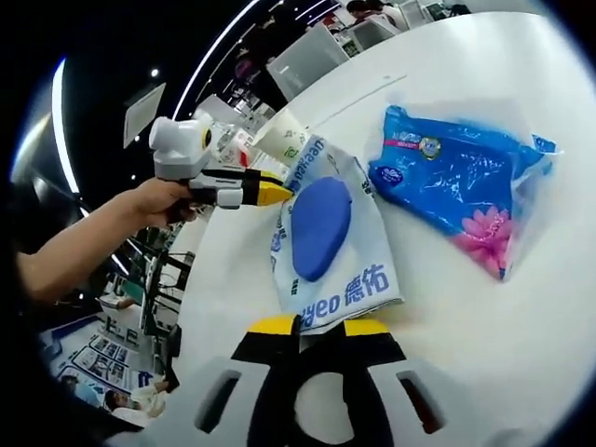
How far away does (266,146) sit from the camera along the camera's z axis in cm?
25.3

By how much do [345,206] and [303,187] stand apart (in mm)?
99

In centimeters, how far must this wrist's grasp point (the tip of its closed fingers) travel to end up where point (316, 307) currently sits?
1.3

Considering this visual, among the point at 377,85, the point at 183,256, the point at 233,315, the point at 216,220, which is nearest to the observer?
the point at 233,315

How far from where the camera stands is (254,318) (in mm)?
206

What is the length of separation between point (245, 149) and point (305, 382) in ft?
0.99

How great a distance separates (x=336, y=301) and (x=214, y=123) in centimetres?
30.6

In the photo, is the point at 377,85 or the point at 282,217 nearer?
the point at 282,217

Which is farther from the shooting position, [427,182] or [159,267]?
[159,267]

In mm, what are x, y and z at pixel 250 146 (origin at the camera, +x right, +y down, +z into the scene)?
(-100, -124, 273)

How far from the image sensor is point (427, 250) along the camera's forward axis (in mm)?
115

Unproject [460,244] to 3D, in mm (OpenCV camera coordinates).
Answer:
(93, 11, 100)

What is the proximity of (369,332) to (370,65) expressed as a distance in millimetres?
608

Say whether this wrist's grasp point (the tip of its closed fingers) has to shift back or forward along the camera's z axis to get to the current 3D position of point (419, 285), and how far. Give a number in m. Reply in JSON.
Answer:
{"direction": "back", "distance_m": 0.019}

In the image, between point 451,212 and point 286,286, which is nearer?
point 451,212

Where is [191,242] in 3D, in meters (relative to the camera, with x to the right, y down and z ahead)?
(-1.281, 0.159, 1.748)

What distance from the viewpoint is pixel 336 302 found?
0.406ft

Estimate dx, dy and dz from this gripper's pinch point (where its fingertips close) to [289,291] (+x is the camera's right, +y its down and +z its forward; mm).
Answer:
(-35, 4, 47)

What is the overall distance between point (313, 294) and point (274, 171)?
1.017 ft

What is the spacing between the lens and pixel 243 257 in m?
0.30

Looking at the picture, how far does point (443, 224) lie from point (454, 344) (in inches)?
2.96

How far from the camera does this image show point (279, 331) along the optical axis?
0.278 feet

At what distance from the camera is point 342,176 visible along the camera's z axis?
0.19 m

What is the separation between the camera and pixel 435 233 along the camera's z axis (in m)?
0.12

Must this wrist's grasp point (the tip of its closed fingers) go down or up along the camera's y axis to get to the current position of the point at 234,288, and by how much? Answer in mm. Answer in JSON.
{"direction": "down", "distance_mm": 39}

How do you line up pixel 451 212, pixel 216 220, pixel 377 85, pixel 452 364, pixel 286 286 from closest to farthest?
pixel 452 364 < pixel 451 212 < pixel 286 286 < pixel 377 85 < pixel 216 220

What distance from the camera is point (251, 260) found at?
27.4cm
